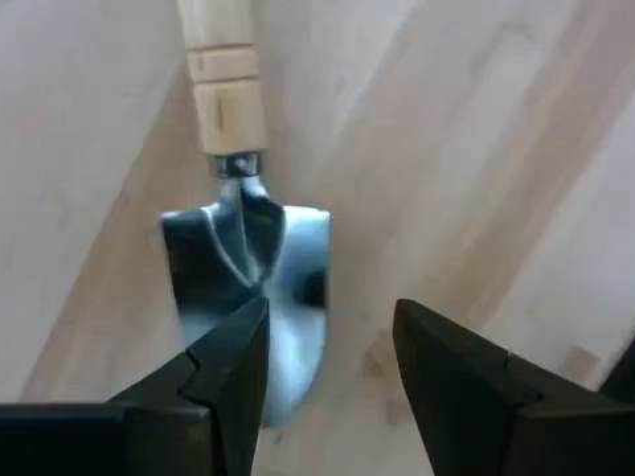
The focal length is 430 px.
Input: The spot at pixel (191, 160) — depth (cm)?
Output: 13.5
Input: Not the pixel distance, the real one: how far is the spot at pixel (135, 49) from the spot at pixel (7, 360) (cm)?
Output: 10.5
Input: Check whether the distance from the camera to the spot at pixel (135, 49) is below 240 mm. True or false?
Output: True
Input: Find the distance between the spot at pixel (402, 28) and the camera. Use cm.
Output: 14.9
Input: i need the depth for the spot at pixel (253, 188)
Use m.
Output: 0.131
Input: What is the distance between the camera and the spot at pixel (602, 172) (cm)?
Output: 19.6
